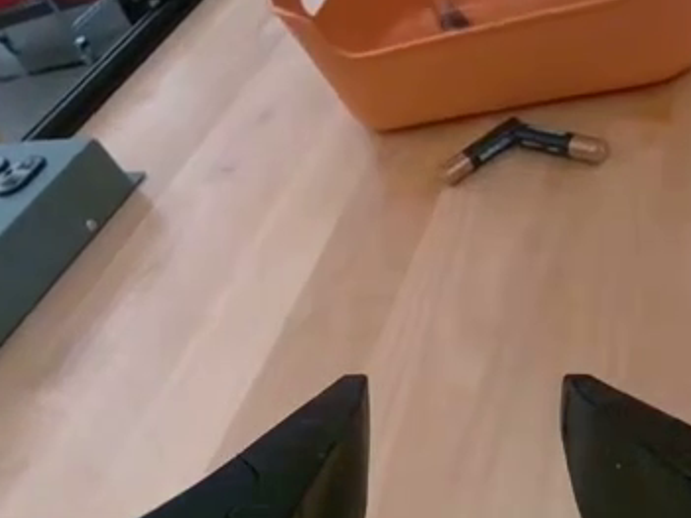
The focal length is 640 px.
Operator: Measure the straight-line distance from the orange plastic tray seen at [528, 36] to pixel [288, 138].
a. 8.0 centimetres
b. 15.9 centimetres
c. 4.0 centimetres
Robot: b
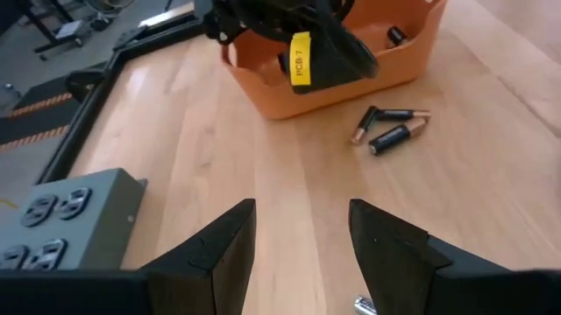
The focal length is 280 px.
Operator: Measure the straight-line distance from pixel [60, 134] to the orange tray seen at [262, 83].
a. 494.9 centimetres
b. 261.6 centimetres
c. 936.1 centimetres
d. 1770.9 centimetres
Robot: b
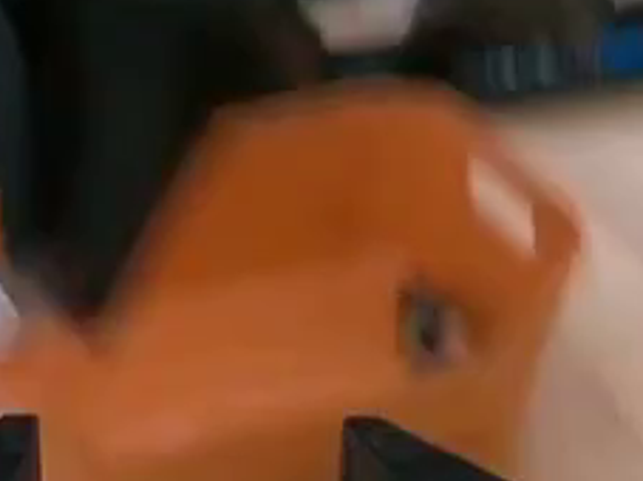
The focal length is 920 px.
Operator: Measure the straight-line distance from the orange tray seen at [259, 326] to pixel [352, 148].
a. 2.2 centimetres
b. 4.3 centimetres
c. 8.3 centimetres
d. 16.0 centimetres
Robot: c
